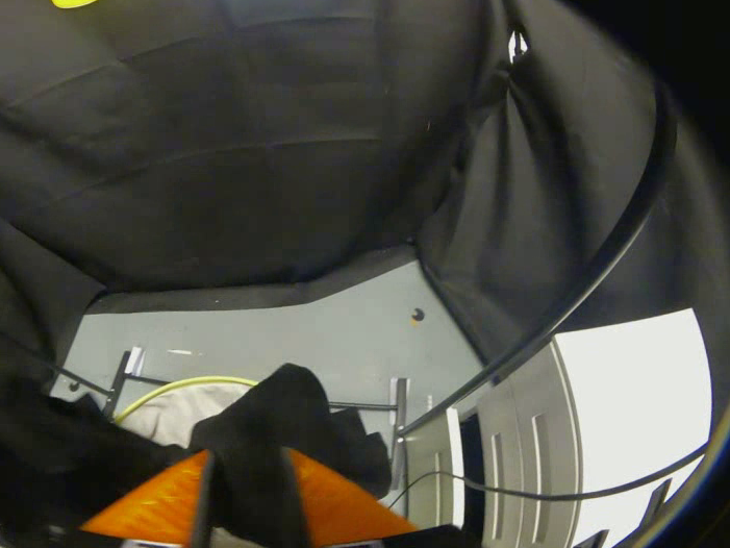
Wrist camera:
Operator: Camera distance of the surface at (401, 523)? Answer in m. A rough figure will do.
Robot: I'd say 0.08 m.
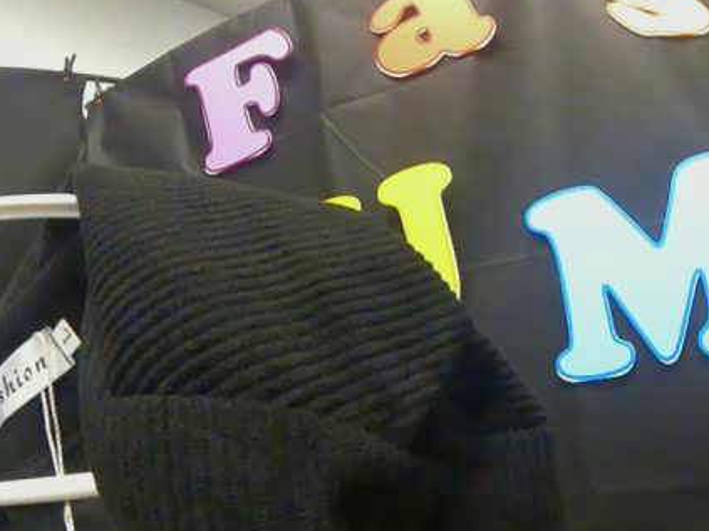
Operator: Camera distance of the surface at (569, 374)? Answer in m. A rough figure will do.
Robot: I'd say 0.73 m.
